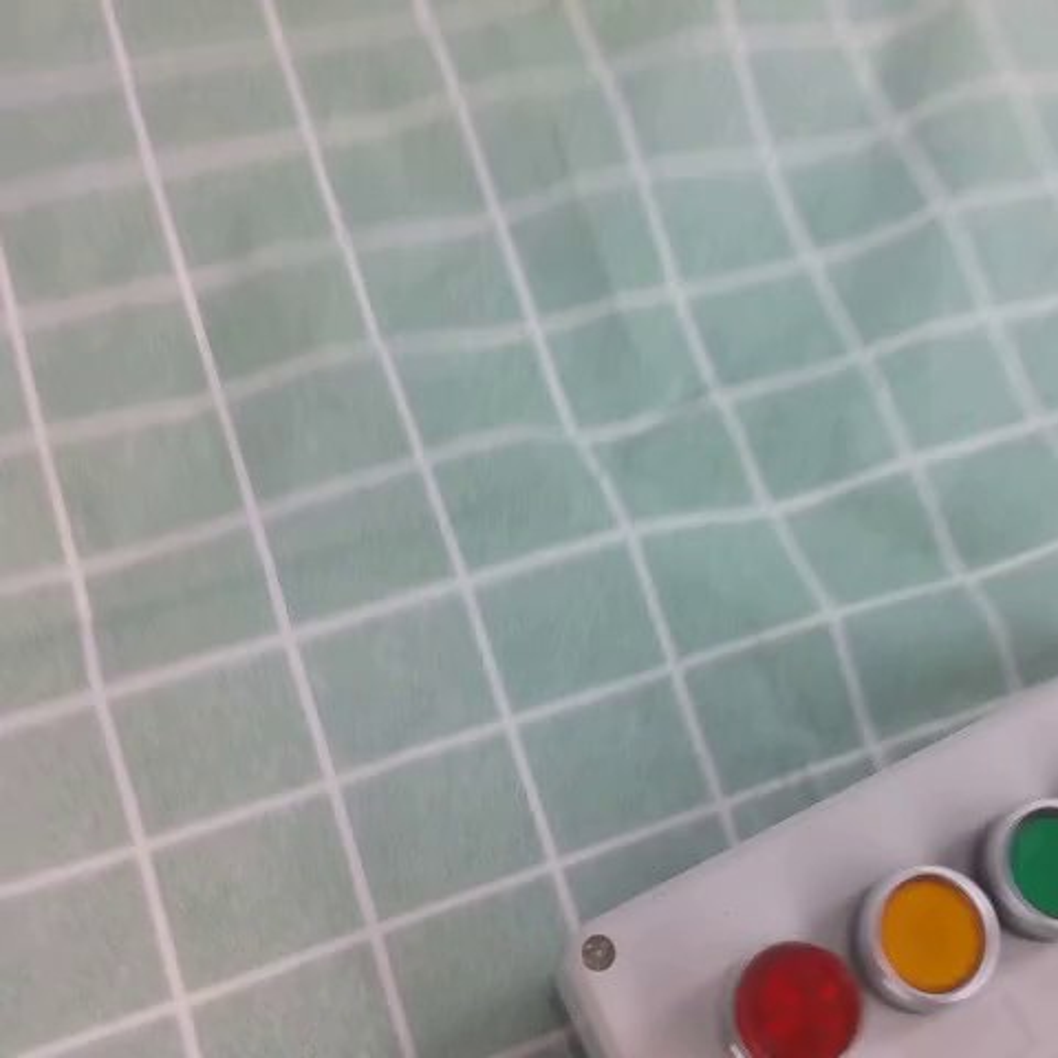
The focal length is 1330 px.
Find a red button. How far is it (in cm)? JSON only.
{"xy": [796, 992], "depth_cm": 26.5}
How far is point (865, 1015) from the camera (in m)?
0.28
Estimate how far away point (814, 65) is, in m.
0.46
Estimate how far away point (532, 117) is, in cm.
43.0
